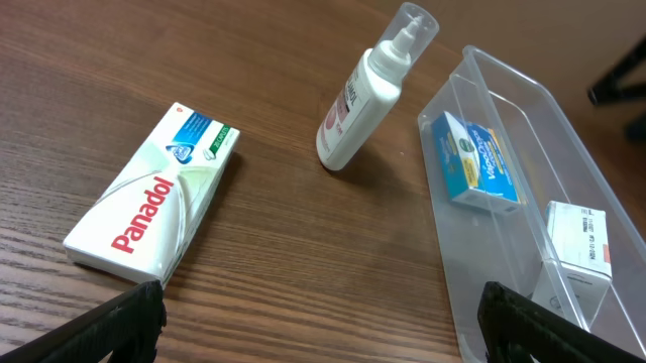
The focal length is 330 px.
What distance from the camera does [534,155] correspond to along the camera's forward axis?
1.208 ft

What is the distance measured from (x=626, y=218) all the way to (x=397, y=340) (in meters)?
0.227

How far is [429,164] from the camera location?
358mm

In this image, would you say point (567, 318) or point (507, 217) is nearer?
point (567, 318)

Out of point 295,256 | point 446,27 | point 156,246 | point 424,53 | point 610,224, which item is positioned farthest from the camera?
point 446,27

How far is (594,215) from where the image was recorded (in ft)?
0.781

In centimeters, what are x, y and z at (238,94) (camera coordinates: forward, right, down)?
(30.5, -8.0, -8.2)

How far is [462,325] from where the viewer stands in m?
0.260

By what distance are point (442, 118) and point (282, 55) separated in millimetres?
191

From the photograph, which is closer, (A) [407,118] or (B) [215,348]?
(B) [215,348]

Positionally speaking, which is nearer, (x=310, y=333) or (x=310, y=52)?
(x=310, y=333)

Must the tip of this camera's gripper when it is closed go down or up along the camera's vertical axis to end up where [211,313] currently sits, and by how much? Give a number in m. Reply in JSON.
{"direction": "down", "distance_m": 0.044}

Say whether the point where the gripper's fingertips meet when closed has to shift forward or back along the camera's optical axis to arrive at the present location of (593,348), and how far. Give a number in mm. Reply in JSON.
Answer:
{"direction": "back", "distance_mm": 36}

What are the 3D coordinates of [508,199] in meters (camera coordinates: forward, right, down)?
(0.243, 0.137, 0.013)

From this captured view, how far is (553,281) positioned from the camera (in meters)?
0.198

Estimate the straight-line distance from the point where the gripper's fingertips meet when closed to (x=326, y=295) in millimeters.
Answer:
144

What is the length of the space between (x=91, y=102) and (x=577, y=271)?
36.1cm

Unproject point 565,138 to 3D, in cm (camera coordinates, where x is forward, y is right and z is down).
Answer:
(34.5, 25.7, -4.6)

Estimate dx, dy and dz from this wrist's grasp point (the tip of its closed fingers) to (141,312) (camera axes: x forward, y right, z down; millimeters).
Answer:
(-11, -46, 0)

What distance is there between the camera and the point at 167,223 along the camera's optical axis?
0.187 metres

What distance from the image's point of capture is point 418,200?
0.331m

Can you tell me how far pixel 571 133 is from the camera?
1.124 ft

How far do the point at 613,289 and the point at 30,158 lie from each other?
436 mm

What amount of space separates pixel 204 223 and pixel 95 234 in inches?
2.56

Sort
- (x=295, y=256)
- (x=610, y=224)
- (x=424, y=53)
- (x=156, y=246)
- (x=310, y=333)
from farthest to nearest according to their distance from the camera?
(x=424, y=53) > (x=610, y=224) > (x=295, y=256) > (x=310, y=333) > (x=156, y=246)

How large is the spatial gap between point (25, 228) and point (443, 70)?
21.97 inches

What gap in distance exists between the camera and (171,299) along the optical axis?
0.188m
